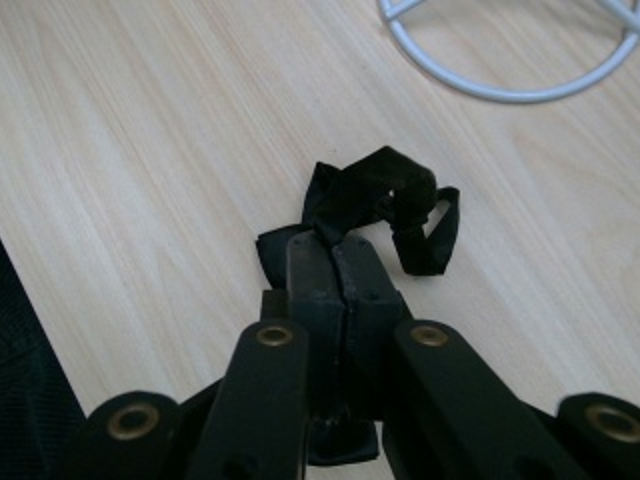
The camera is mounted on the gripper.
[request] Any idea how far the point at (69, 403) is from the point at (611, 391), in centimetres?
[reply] 25.9 centimetres
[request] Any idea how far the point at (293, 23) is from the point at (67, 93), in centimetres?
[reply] 12.4 centimetres
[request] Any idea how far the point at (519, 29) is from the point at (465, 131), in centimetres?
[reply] 6.3 centimetres
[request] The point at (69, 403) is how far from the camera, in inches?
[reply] 8.6 inches
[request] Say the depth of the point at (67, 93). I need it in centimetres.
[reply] 21.6 centimetres
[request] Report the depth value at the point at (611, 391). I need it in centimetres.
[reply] 19.6 centimetres
